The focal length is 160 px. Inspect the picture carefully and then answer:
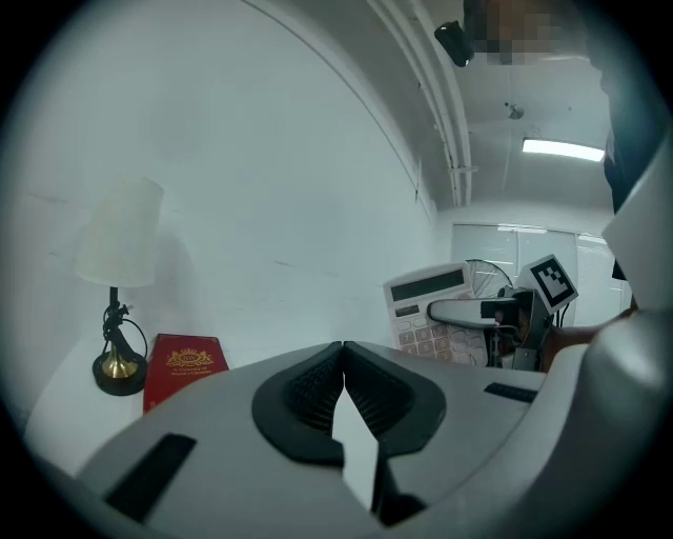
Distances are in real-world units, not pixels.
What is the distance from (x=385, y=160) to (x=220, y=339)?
1.293 meters

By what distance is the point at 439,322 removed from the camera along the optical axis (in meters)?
0.165

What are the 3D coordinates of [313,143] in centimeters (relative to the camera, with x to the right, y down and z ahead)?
(-9.5, -49.1, 53.8)

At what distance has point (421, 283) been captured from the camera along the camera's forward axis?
177mm

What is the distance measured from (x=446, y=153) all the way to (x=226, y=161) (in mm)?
2059

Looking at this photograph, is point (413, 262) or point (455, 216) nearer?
point (413, 262)

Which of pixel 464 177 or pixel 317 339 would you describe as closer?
pixel 317 339

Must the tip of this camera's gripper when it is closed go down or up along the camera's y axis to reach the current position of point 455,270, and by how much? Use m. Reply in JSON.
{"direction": "up", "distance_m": 0.050}

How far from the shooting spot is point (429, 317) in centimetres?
16.6

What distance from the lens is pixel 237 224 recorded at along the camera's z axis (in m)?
0.396

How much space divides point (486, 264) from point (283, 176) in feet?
4.833

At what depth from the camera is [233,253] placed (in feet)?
1.309

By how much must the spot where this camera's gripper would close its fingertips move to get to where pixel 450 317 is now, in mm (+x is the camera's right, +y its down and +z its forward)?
(113, 1, 36)

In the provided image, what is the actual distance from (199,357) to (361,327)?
2.666 feet

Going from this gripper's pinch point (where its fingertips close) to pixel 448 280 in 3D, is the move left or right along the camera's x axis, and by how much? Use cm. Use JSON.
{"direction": "right", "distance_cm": 12.5}

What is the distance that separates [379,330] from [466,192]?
2.307 metres

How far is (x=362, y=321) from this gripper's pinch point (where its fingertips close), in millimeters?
861

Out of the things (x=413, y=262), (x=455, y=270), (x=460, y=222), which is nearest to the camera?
(x=455, y=270)

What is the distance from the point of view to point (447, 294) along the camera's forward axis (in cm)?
16.8

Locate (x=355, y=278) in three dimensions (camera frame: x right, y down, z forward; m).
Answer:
(0.094, 0.060, 0.822)

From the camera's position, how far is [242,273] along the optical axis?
0.422 metres

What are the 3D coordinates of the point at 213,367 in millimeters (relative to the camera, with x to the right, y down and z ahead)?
(-263, 215, 254)

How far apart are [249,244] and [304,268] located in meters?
0.217

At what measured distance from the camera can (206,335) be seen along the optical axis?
1.151 feet

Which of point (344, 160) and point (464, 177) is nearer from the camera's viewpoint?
point (344, 160)

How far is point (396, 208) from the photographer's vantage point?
112.4cm

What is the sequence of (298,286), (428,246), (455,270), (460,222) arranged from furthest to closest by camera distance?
(460,222), (428,246), (298,286), (455,270)
